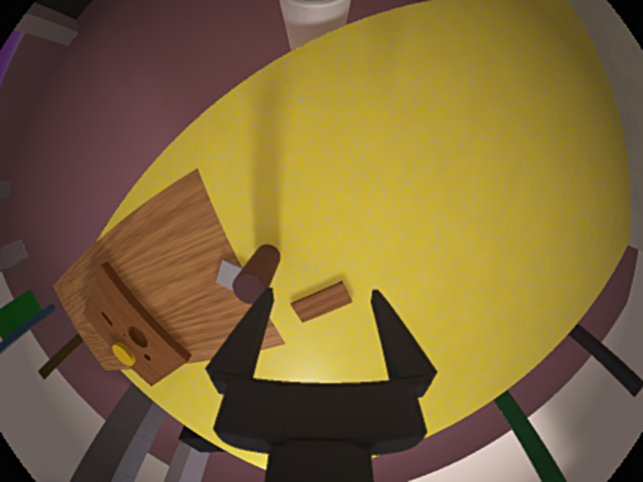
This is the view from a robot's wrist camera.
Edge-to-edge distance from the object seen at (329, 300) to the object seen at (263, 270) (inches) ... 2.0
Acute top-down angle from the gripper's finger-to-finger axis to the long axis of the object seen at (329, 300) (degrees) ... 27
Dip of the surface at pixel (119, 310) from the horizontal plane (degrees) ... 0
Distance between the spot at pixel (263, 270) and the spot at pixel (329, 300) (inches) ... 4.3
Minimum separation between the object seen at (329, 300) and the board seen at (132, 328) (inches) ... 8.1
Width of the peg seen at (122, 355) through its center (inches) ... 2.1
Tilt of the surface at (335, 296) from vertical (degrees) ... 90
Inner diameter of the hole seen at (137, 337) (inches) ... 1.8
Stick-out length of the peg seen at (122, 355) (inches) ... 0.4
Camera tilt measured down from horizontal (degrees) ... 74
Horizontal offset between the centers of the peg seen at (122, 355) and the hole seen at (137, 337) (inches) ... 3.4
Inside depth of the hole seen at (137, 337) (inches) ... 0.5
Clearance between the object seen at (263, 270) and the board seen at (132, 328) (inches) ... 8.4
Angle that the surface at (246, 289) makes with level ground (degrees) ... 0
